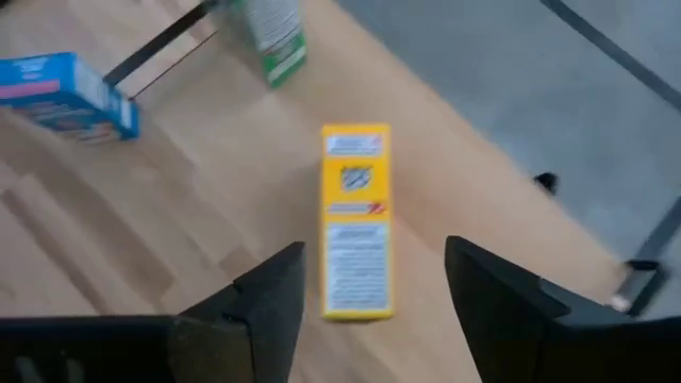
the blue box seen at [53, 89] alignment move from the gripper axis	0.288 m left, 0.033 m up.
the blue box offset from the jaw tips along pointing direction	0.238 m.
